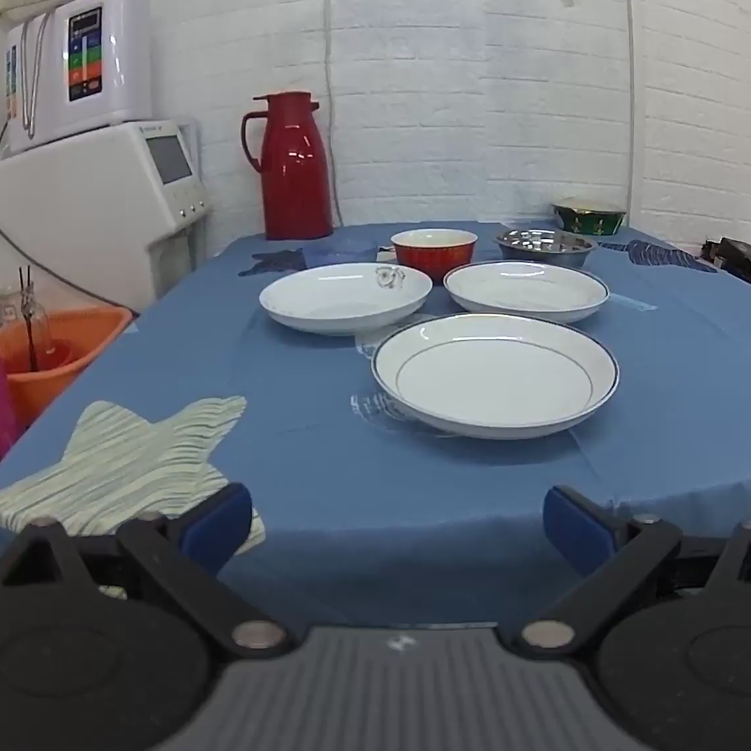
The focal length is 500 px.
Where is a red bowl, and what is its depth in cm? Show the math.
Pixel: (432, 251)
Edge pixels: (396, 255), (472, 255)
Span in pixels = 472 - 396 = 76 px
Actual span ≈ 9.2 cm
Depth = focal length · actual span / span in pixels = 500 · 9.2 / 76 = 60.5 cm
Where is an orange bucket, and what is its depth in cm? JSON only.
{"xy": [86, 332], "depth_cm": 81.0}
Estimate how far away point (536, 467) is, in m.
0.286
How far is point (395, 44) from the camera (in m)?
0.861
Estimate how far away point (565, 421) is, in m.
0.286
